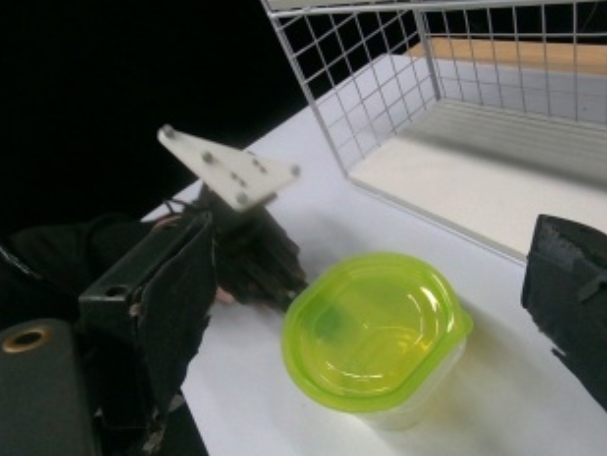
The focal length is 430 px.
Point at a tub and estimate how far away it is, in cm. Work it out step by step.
Pixel: (368, 329)
Edge pixels: (328, 407), (420, 260)
Apparent size = √((420 − 328)² + (407 − 260)²) = 173 px
Physical size ≈ 9.9 cm
Distance = focal length × physical size / apparent size = 430 × 9.9 / 173 = 24.6 cm
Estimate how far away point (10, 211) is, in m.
1.06
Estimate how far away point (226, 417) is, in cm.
30.7
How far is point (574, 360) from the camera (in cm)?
8.1
